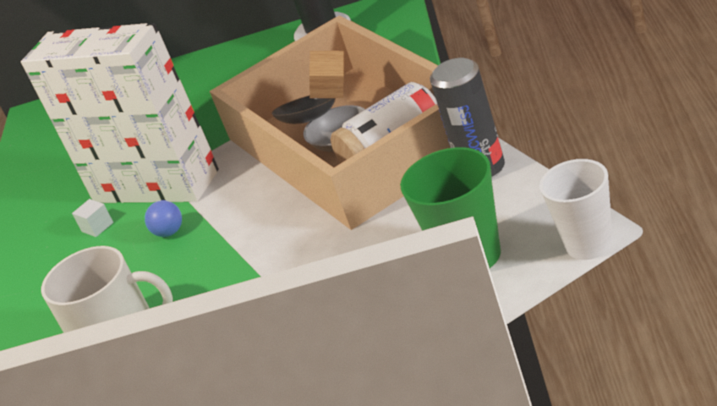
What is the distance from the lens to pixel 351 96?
1.668 meters

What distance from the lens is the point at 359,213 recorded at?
1.445 meters

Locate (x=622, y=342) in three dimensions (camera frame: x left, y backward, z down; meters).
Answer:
(-0.502, -2.499, 0.266)

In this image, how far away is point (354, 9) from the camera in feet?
6.110

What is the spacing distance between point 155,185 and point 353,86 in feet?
0.943

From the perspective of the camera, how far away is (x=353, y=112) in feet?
5.250

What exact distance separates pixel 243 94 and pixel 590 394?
1075 mm

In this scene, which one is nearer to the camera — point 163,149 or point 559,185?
point 559,185

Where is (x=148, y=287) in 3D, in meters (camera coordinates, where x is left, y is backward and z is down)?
(0.236, -1.475, 0.094)

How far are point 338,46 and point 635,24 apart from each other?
1.812 meters

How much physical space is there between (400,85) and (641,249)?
1.220 meters

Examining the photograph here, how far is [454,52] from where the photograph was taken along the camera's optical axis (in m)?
3.541

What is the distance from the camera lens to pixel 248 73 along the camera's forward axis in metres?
1.644

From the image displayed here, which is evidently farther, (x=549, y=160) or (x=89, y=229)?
(x=549, y=160)

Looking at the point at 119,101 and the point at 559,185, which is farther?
the point at 119,101

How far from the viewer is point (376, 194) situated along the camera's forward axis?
4.747 ft

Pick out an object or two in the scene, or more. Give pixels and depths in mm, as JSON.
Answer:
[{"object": "ball", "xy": [163, 218], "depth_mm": 1516}, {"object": "block", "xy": [92, 217], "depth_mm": 1580}]

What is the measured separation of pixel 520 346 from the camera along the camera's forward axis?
227.7 centimetres
